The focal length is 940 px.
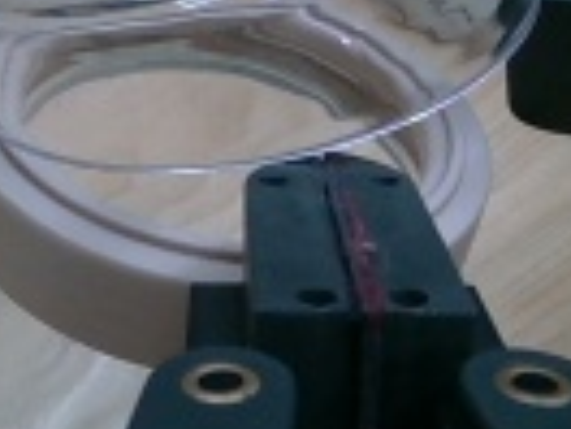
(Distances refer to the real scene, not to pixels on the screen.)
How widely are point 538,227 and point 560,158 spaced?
0.043m

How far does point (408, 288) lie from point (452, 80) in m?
0.029

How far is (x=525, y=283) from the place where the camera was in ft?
0.871

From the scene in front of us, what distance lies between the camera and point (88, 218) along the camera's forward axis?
97 mm

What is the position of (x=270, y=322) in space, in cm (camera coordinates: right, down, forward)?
(-0.1, 0.9, 7.8)

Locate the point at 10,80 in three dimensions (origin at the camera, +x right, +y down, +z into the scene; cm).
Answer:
(-3.1, -1.5, 10.4)

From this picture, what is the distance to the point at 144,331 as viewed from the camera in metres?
0.097

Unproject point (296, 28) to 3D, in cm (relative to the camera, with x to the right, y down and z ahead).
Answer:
(0.1, -1.9, 9.7)

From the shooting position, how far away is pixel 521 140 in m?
0.322

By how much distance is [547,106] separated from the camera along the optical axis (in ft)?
0.446

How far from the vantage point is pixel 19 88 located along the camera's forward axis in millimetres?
104

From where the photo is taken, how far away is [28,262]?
0.100m

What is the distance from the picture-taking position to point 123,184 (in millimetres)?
99

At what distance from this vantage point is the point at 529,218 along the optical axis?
11.40 inches
